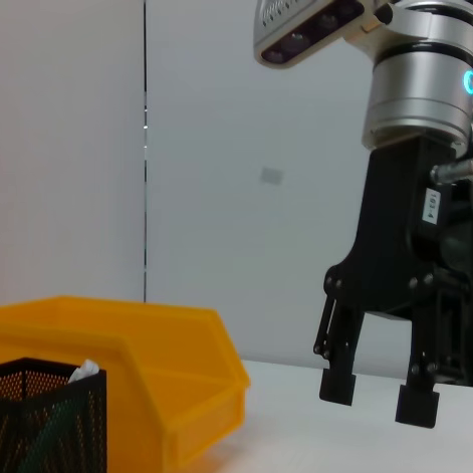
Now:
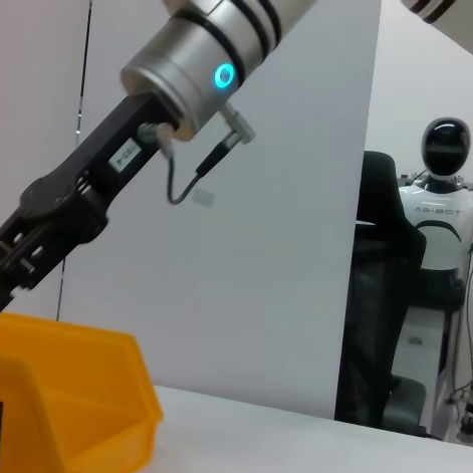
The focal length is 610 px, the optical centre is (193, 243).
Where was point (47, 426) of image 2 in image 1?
[146, 391]
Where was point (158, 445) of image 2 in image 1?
[249, 412]
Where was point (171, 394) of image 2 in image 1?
[258, 366]
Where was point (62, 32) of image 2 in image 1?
[123, 33]
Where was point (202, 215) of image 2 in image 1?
[272, 192]
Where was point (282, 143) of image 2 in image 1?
[346, 112]
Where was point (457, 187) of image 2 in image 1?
out of view
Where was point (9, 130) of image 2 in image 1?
[84, 131]
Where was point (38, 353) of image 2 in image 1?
[131, 333]
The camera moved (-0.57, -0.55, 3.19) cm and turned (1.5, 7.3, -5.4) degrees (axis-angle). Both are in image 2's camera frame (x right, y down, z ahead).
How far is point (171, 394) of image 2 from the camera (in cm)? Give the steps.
Same point in image 1: (258, 366)
Lens distortion: small
Without the rotation = (258, 366) rotated by (-1.5, -7.3, 5.4) degrees = (168, 384)
Parallax in y = 384 - 394 = -10 px
Pixels from centre = 384 - 243 = 141 px
Depth = (focal length · move down - pixels from centre · move ahead) / parallax = (610 · (-0.55) - 141 · 3.19) / (-10) = (-335.5 - 449.79) / (-10) = -785.29 / (-10) = 78.5 cm
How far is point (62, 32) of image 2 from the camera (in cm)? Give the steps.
Same point in image 1: (123, 33)
Lens distortion: small
Without the rotation = (123, 33) rotated by (-1.5, -7.3, 5.4) degrees = (64, 37)
Parallax in y = 37 - 32 = 5 px, too small to triangulate
Depth by eye ≈ 82.3 cm
